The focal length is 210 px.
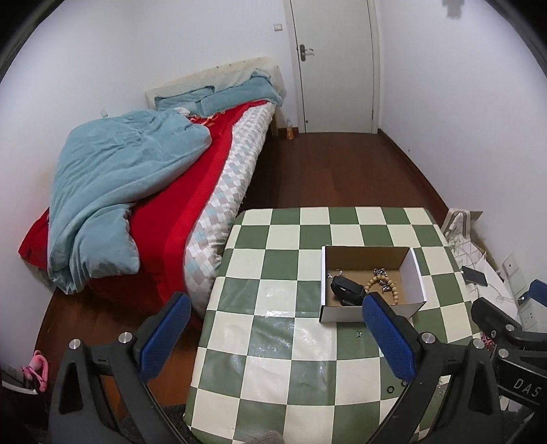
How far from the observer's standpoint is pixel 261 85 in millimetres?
1596

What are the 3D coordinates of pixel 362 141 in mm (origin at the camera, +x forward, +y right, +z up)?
(1895, 899, 931)

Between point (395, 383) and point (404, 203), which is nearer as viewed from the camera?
point (395, 383)

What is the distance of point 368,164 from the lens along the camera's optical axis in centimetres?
154.9

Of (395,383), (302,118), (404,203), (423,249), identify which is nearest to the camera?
(395,383)

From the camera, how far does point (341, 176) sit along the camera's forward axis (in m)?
1.45

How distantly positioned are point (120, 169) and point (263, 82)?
1.65 metres

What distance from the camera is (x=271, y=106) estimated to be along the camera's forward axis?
152.6 centimetres

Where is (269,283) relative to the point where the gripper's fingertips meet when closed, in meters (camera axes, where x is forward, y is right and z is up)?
(0.275, -0.012, -0.067)

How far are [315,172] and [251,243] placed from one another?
119.4cm

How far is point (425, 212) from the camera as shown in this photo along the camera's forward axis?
0.49m

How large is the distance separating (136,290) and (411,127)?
200.8cm

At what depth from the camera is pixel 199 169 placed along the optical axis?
702 millimetres

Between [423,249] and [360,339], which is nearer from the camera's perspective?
[360,339]

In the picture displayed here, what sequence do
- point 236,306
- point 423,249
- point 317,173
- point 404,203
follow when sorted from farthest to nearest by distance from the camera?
point 317,173 → point 404,203 → point 423,249 → point 236,306

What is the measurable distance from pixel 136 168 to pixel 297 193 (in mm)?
996

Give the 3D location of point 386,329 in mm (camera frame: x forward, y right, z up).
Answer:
(78, 50, -44)

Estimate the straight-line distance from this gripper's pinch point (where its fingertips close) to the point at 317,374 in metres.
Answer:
0.24

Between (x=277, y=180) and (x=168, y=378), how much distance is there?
1377 millimetres

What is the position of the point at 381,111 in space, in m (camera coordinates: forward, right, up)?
(1.810, 1.169, 1.323)

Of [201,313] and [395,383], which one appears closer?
[395,383]

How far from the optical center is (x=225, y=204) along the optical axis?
614 millimetres

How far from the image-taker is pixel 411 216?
1.593ft

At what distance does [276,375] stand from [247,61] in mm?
2325

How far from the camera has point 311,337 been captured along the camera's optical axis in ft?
1.04

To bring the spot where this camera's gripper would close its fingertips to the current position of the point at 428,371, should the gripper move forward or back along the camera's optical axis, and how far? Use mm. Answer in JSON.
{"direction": "back", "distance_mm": 86}

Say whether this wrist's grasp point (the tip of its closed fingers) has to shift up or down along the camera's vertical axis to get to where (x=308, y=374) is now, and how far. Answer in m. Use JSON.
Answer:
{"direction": "down", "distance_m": 0.191}
